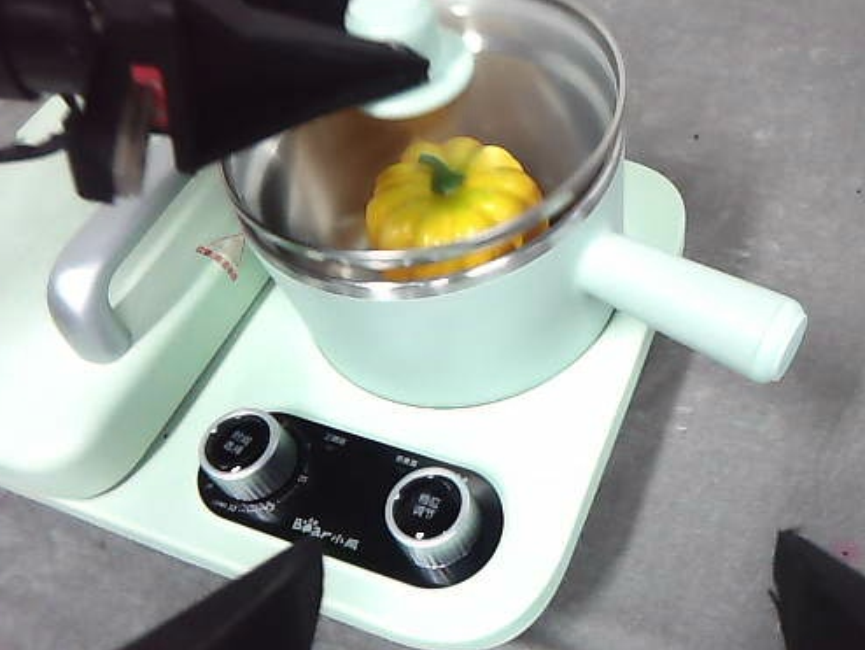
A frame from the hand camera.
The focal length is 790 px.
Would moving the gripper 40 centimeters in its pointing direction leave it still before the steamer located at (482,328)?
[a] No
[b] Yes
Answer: a
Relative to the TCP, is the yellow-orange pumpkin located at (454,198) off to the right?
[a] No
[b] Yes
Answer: a
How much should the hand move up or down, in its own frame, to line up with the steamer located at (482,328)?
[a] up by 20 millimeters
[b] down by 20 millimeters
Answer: b
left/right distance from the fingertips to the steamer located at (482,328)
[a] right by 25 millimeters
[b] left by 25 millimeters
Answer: b
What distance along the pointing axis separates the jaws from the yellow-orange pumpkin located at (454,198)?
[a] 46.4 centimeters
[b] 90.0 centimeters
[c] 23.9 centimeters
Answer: c
